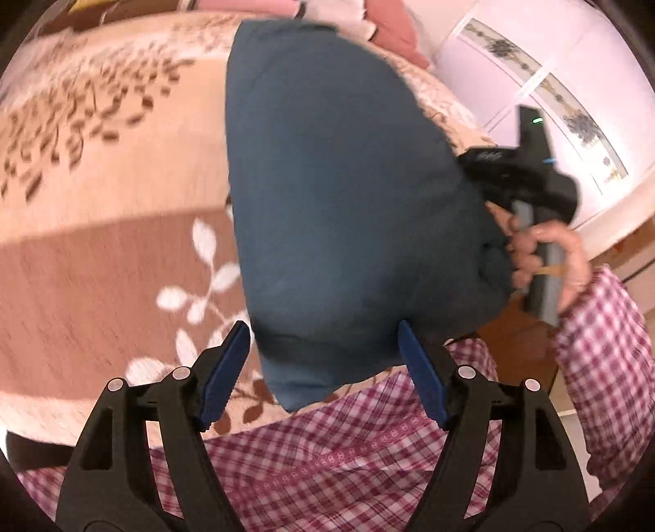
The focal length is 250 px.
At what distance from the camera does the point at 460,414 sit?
5.5 cm

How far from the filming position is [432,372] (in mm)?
76

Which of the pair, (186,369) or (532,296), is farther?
(532,296)

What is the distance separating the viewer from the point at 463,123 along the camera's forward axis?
2.240ft

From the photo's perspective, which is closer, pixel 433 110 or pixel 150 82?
pixel 150 82

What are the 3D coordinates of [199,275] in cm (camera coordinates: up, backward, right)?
(-1.0, -17.8, -9.6)

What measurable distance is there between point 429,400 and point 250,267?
0.111m

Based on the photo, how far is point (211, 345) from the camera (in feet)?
0.540

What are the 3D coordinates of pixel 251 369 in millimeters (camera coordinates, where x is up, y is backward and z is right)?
(-81, -171, -55)

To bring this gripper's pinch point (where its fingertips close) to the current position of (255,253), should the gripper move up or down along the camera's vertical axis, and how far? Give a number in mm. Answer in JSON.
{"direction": "up", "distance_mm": 40}

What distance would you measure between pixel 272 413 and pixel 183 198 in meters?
0.194

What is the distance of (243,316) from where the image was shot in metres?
0.183

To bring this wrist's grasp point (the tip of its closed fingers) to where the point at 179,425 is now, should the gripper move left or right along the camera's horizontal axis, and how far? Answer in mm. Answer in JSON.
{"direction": "left", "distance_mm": 39}

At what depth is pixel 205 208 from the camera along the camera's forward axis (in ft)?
0.643

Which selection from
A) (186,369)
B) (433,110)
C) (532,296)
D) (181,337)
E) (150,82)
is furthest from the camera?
(433,110)

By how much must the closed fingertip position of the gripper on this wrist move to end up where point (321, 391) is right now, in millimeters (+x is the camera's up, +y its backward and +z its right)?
(-43, -5, -1)

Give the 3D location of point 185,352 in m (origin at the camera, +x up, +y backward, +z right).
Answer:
(-0.066, -0.154, -0.100)

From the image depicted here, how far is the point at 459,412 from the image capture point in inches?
2.22

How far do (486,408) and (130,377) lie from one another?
206 mm

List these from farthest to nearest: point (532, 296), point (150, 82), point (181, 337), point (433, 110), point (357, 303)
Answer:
point (433, 110), point (150, 82), point (532, 296), point (181, 337), point (357, 303)

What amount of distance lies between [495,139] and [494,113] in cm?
19.8

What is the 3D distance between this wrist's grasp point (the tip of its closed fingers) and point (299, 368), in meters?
0.028

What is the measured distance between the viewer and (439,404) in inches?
2.53

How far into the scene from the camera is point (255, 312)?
134 mm

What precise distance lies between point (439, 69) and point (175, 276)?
2.286 m

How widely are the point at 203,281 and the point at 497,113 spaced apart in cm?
193.9
